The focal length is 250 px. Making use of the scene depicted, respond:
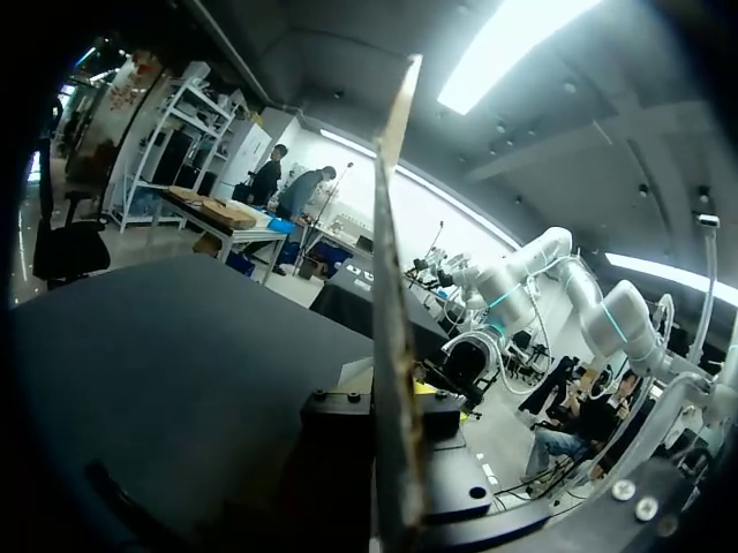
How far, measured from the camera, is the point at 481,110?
7.665 ft

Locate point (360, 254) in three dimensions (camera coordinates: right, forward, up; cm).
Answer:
(-34.8, 434.7, 55.9)

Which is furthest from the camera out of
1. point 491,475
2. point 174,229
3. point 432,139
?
point 432,139

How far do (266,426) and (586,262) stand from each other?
18.784 ft

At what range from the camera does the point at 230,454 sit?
187mm

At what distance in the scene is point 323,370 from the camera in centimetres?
46.6

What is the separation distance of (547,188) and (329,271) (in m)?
4.034

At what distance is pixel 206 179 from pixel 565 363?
5389 millimetres

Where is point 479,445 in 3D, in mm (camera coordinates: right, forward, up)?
(847, 1612, -1368)

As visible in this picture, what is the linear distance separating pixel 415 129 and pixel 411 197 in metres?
1.369

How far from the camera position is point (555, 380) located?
7.197 ft

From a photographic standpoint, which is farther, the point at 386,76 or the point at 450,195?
the point at 450,195

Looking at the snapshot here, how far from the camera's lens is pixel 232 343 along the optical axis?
14.85 inches

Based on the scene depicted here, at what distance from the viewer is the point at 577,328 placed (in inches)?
175.63

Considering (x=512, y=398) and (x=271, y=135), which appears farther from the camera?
(x=271, y=135)

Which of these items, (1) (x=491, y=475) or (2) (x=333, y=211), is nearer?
(1) (x=491, y=475)

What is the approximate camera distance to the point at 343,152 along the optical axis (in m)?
4.302

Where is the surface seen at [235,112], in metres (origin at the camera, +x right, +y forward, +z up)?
(-2.031, 2.312, 2.443)

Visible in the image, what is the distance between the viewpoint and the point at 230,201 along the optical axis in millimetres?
1556

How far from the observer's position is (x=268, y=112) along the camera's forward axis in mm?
3270

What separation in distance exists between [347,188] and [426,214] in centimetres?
163.5

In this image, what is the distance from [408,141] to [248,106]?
303.2cm

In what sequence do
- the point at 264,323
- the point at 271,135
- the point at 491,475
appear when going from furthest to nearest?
1. the point at 271,135
2. the point at 491,475
3. the point at 264,323
